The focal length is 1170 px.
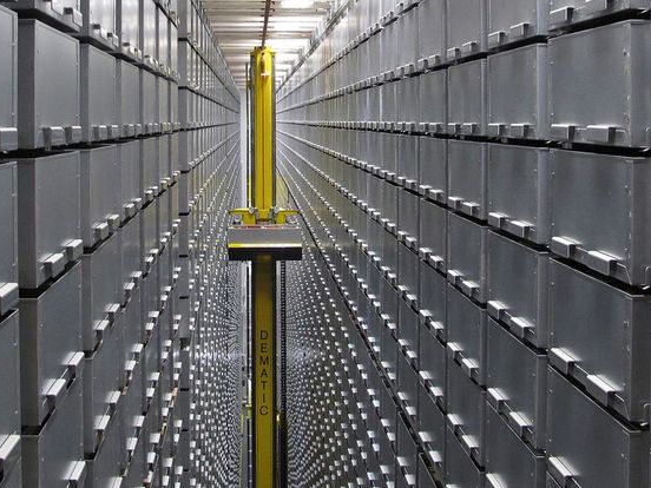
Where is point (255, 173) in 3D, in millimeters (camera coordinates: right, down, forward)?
(-1364, -1365, 22906)

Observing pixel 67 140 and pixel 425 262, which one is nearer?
pixel 67 140

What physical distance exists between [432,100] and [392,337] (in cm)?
308

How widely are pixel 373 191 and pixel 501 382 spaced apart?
21.0 ft

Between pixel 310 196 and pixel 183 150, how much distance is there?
10.7m

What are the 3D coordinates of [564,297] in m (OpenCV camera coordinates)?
(1.14, 0.26, 5.55)

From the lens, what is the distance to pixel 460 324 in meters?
7.91

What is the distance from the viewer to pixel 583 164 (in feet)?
17.1

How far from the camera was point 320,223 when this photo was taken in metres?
21.3

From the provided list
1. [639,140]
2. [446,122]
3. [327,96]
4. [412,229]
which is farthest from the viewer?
[327,96]

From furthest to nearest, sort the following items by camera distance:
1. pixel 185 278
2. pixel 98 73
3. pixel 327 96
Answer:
pixel 327 96
pixel 185 278
pixel 98 73

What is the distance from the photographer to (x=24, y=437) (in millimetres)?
5052

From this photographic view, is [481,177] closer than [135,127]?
Yes

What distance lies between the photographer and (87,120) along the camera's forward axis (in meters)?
6.54

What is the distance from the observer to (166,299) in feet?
38.1

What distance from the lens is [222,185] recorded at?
26394 millimetres

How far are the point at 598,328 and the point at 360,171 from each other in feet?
31.4

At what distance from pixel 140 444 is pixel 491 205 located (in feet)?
12.6

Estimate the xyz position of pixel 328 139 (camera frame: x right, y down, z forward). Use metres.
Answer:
(0.05, -1.76, 19.84)

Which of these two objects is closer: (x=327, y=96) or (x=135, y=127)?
(x=135, y=127)

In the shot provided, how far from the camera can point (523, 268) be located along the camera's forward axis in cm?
623

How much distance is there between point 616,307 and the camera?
4777 mm

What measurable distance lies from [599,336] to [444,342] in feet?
11.8
